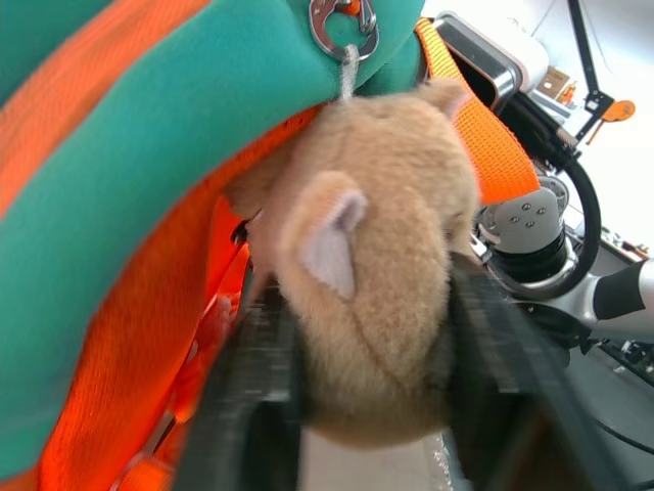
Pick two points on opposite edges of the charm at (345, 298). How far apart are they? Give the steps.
Actual size ≈ 6.5 cm
Edge pixels: (327, 437), (373, 97)
Size in pixels = √((373 − 327)² + (437 − 97)²) = 343 px
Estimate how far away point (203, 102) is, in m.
0.062
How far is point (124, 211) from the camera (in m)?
0.062
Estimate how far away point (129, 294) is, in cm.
7.7
